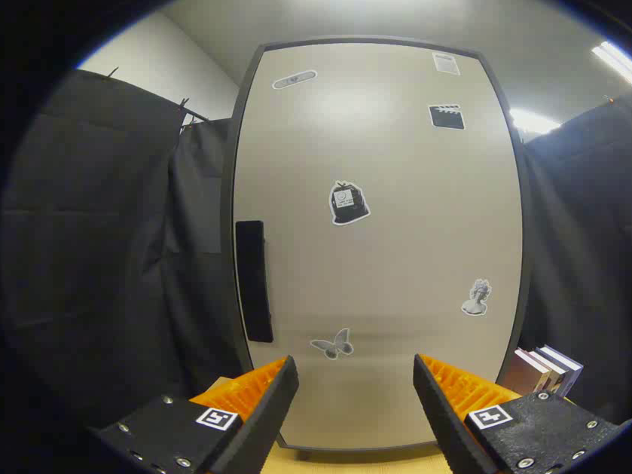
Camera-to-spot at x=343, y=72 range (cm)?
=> 26.2 centimeters
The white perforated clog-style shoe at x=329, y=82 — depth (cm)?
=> This image doesn't seem to have a white perforated clog-style shoe in it.
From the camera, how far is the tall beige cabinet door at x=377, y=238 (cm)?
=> 25.5 centimeters
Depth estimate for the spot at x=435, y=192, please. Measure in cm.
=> 24.4 centimeters
